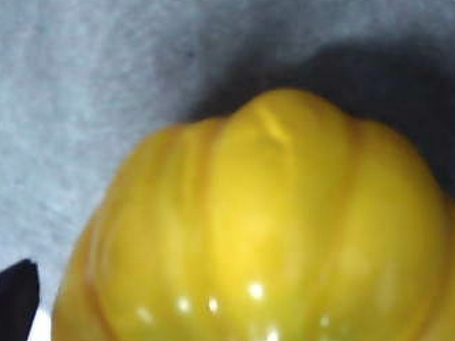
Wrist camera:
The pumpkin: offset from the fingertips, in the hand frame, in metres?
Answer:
right: 0.00 meters; up: 0.02 meters; back: 0.03 meters
